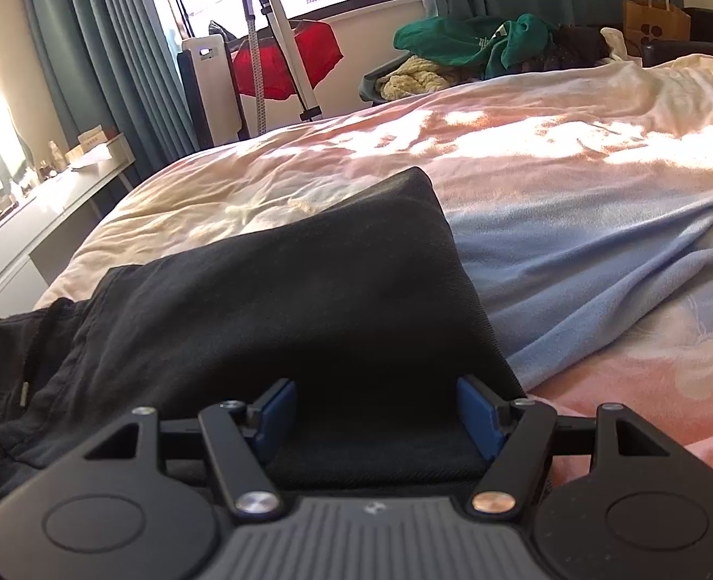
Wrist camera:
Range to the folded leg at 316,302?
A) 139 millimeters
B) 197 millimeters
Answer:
B) 197 millimeters
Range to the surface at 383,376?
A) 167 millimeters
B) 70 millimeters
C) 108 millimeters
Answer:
A) 167 millimeters
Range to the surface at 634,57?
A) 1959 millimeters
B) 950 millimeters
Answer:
B) 950 millimeters
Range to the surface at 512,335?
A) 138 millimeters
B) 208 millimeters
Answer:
B) 208 millimeters
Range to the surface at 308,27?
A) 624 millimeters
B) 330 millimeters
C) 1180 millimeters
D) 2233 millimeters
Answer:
C) 1180 millimeters
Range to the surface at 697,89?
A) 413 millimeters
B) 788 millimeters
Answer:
A) 413 millimeters
